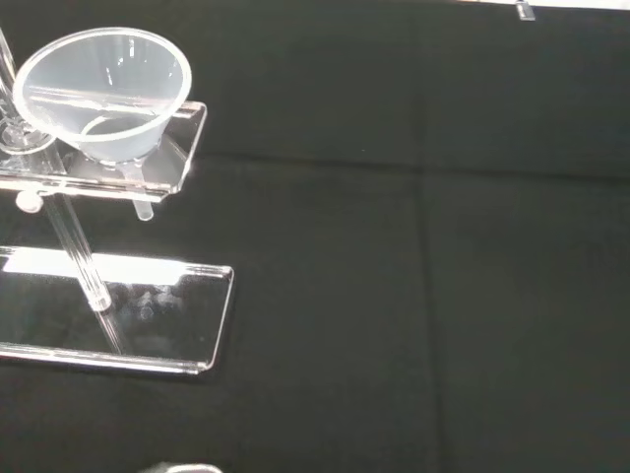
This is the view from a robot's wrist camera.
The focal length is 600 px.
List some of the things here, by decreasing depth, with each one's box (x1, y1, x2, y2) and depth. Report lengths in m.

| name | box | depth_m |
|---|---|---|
| clear acrylic funnel stand | [0, 31, 233, 374] | 0.486 |
| translucent plastic funnel | [13, 28, 191, 166] | 0.342 |

